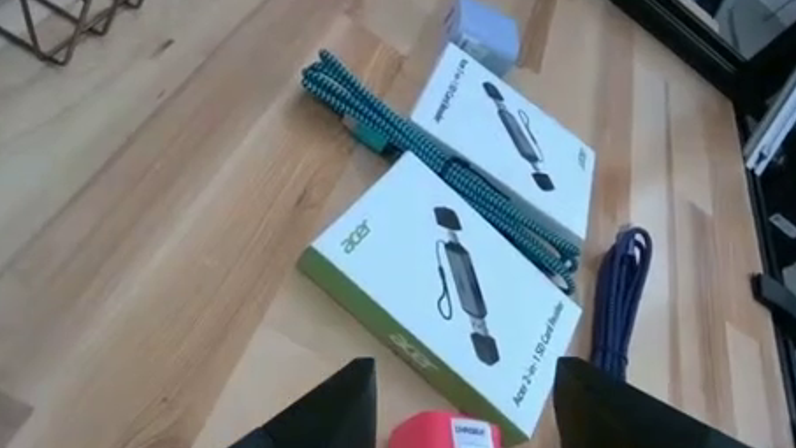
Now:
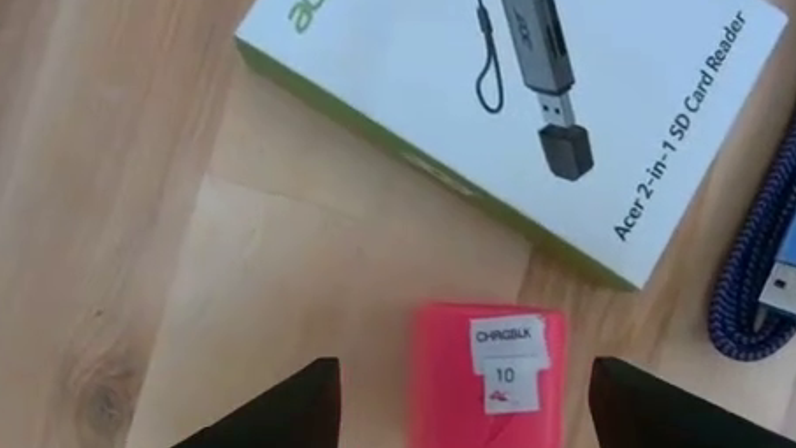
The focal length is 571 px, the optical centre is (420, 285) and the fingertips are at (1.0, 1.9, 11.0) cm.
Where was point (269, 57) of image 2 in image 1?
[329, 261]
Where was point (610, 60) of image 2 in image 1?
[501, 307]
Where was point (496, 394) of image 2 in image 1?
out of view
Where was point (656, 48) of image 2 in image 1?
[524, 307]
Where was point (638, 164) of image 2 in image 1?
[521, 364]
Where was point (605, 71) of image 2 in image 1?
[501, 312]
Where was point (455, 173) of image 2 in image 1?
[425, 349]
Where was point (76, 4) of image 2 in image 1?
[201, 209]
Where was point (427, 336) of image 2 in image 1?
[421, 429]
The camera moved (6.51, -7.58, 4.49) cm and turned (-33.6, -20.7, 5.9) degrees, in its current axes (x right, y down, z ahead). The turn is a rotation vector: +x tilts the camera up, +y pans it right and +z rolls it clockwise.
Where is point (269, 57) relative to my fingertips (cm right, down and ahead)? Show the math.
Match in image 1: (329, 261)
Lens distortion: small
With the camera's turn undone = (329, 261) rotated by (33.6, 20.7, -5.9) degrees = (524, -135)
Parallax in x = 524 − 269 = 255 px
Pixels from centre = 524 − 420 = 104 px
Depth = (focal length × move right − pixels from centre × move ahead) ÷ parallax = (571 × 6.51 − 104 × 4.49) ÷ 255 = (3717.21 − 466.96) ÷ 255 = 3250.25 ÷ 255 = 12.7 cm
Right of the camera = (x − centre x) × depth ÷ focal length = (269 − 420) × 12.7 ÷ 571 = -3.4 cm
Down from the camera = (y − centre y) × depth ÷ focal length = (57 − 285) × 12.7 ÷ 571 = -5.1 cm
Offset = (right, down, depth) − fingertips = (-3.4, -5.1, 12.7) − (1.0, 1.9, 11.0) = (-4.4, -7.0, 1.7) cm
Would closing now pinch that exact spot? no
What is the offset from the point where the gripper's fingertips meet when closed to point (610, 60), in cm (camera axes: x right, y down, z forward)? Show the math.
Match in image 1: (501, 307)
Lens distortion: small
With the camera's turn undone = (501, 307) rotated by (33.6, 20.7, -5.9) degrees = (762, -120)
Parallax in y = -120 − 60 = -180 px
Pixels from centre = -120 − 285 = -405 px
Depth = (focal length × move down − pixels from centre × move ahead) ÷ parallax = (571 × (-7.58) − (-405) × 4.49) ÷ (-180) = (-4328.18 − (-1818.45)) ÷ (-180) = -2509.73 ÷ (-180) = 13.9 cm
Right of the camera = (x − centre x) × depth ÷ focal length = (610 − 420) × 13.9 ÷ 571 = 4.6 cm
Down from the camera = (y − centre y) × depth ÷ focal length = (60 − 285) × 13.9 ÷ 571 = -5.5 cm
Offset = (right, down, depth) − fingertips = (4.6, -5.5, 13.9) − (1.0, 1.9, 11.0) = (3.6, -7.4, 2.9) cm
Would closing now pinch that exact spot? no
